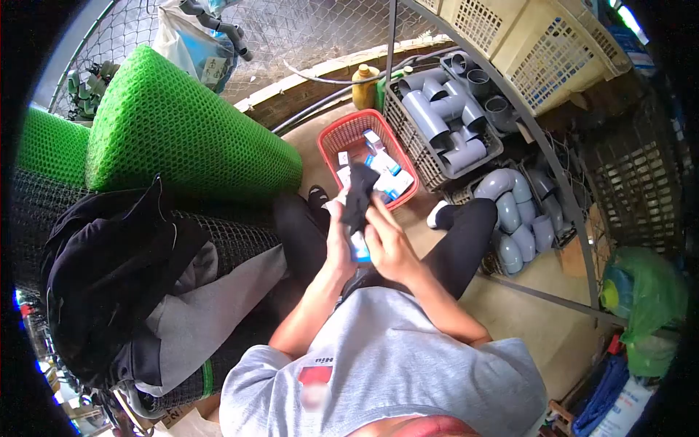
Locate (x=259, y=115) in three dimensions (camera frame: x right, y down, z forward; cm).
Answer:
(-55.3, -61.3, 109.7)

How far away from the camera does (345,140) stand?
111.3 cm

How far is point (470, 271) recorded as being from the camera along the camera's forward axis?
0.572 m

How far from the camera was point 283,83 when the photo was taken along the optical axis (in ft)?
3.303

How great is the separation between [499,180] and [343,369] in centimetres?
88.7

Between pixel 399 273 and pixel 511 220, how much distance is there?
73.2 cm

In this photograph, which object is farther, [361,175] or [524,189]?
[524,189]

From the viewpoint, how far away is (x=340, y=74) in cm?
103.0

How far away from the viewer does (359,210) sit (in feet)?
1.184

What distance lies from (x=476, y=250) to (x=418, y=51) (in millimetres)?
1139

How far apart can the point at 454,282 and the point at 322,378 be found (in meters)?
0.493

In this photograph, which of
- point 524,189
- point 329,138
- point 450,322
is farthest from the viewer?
point 329,138

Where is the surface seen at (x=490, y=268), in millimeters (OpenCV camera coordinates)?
(647, 225, 928)

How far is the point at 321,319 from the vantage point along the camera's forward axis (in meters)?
0.400

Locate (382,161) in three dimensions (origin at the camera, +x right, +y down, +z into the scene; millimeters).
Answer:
(124, -277, 998)

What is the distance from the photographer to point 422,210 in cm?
111.3

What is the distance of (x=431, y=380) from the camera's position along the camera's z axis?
0.200 metres

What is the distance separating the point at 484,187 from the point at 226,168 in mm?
982

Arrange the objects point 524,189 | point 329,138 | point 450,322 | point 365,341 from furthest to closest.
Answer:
1. point 329,138
2. point 524,189
3. point 450,322
4. point 365,341

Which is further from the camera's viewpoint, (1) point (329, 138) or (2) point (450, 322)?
(1) point (329, 138)

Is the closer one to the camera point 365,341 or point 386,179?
point 365,341

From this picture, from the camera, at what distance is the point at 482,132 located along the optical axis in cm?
79.6

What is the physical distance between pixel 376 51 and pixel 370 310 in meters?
1.269
